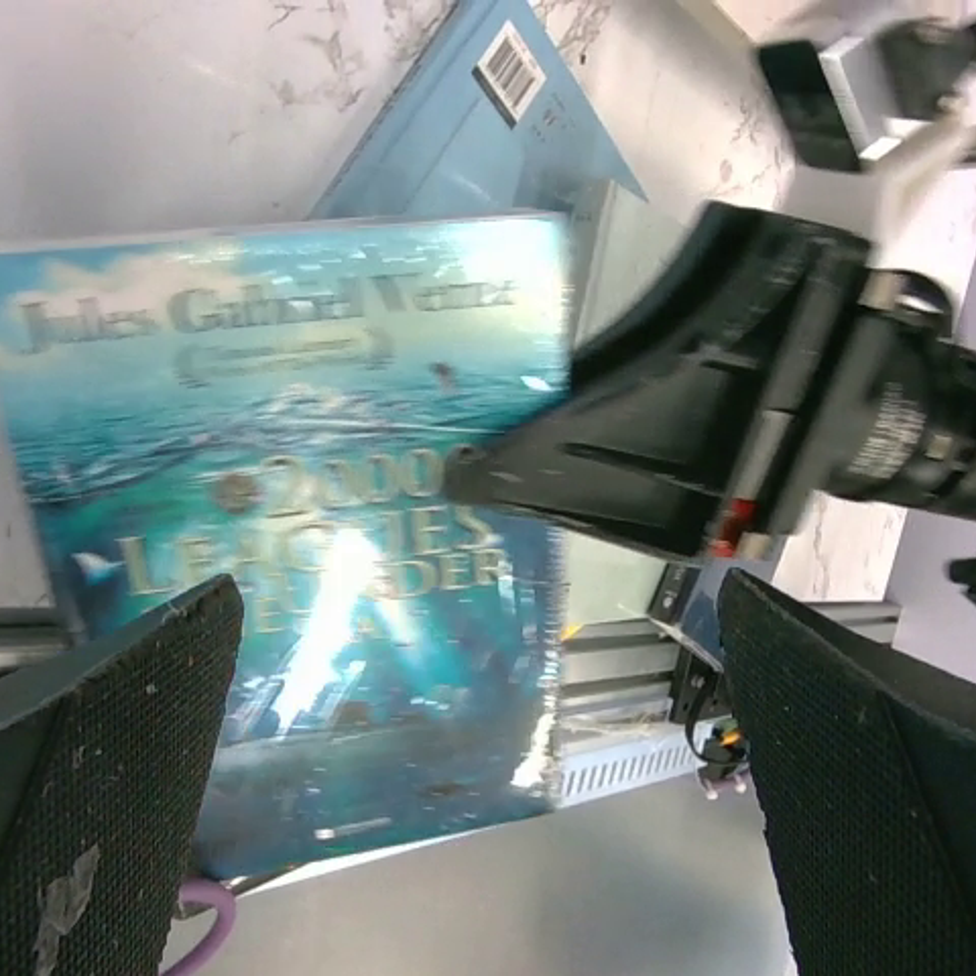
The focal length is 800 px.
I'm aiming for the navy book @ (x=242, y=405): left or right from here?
With the gripper as reference, the navy book @ (x=242, y=405) sits to the left.
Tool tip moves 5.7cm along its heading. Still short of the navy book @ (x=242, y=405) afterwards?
Yes
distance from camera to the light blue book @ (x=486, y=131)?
The camera's distance to the light blue book @ (x=486, y=131) comes out to 35.5cm.
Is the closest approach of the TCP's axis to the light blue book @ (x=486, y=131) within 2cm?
No
